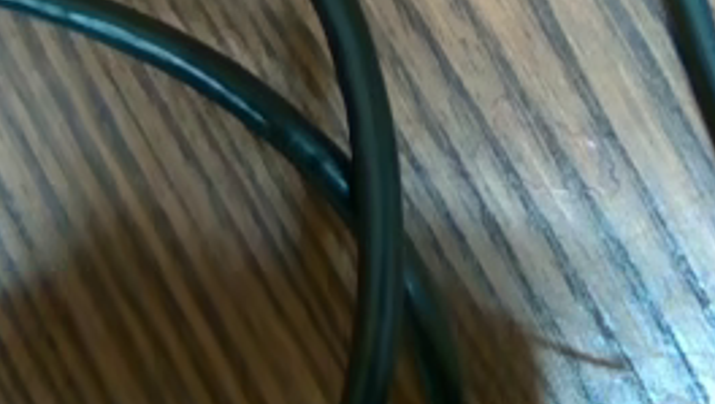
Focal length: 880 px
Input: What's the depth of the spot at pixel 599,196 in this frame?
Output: 11.4 cm
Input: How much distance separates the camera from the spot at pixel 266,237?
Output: 11.0 cm
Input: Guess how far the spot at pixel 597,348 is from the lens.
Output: 11.5 cm
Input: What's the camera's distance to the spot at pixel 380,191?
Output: 10.5 cm
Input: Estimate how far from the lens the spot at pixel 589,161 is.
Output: 11.4 cm
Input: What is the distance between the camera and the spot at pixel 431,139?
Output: 11.2 cm
